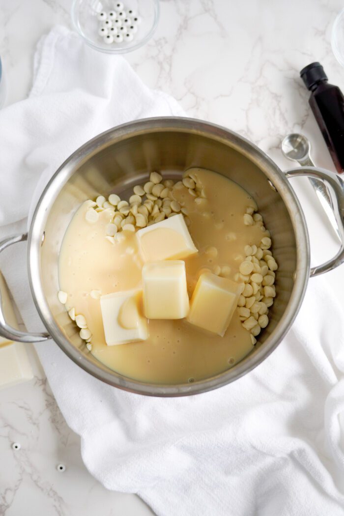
[request] How far off is the metal measuring spoon at (303, 158) from the pot rim at (207, 133)? Write numbers in words.
[reply] One hundred seven millimetres
[request] Estimate the camera's range to the butter cube at (214, 302). Write numbers in words.
[reply] Five hundred seventy-one millimetres
[request] distance camera the metal measuring spoon
Write numbers in words.
[reply] Six hundred twenty-six millimetres
[request] Guess how far the pot rim at (207, 133) is from the lens. Write numbers in words.
[reply] Five hundred fifty-nine millimetres
[request] So how far away from us is the surface at (298, 408) in this picture? Write numbers in words.
[reply] Six hundred four millimetres
